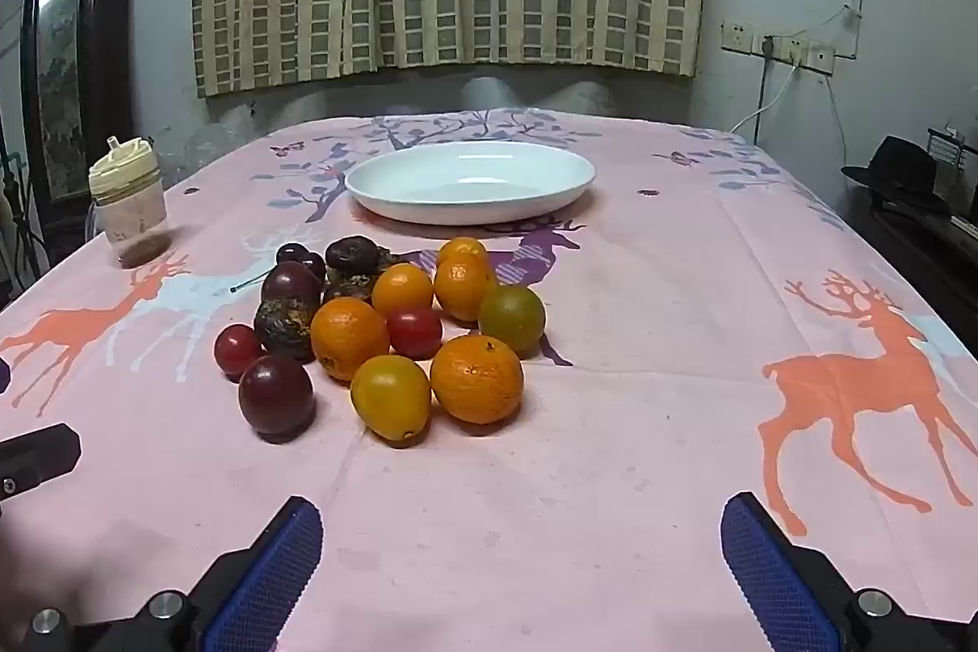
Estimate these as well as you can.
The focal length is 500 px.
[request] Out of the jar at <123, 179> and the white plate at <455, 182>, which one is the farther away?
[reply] That's the white plate.
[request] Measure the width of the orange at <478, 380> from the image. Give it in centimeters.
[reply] Roughly 4.2 cm.
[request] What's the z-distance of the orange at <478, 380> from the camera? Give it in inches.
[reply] I'd say 8.6 in.
